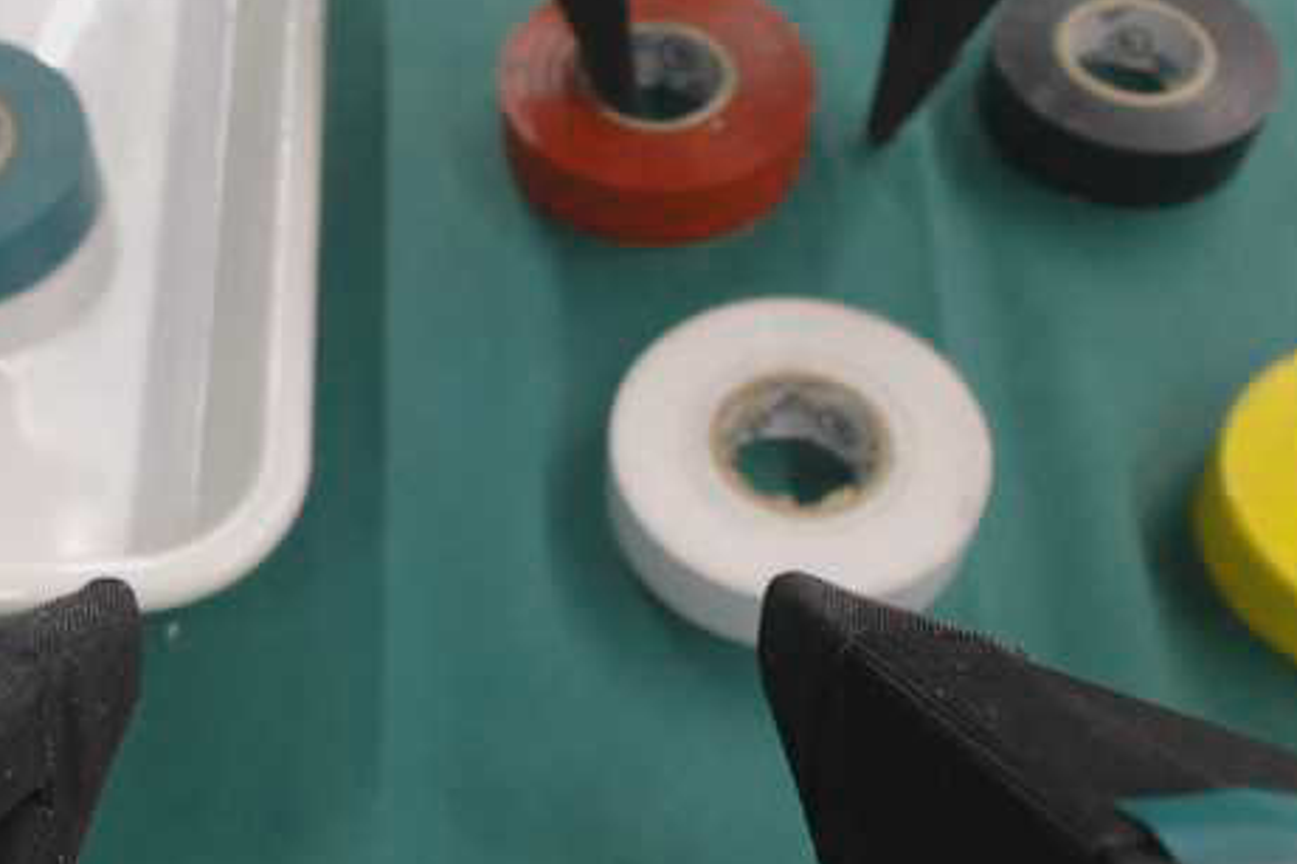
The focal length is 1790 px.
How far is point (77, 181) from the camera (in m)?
0.405
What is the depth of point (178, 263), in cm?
41.4
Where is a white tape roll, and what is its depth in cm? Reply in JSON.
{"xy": [755, 372], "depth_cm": 37.2}
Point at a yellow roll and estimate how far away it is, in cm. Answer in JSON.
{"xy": [1267, 505], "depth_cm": 35.0}
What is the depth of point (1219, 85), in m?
0.412
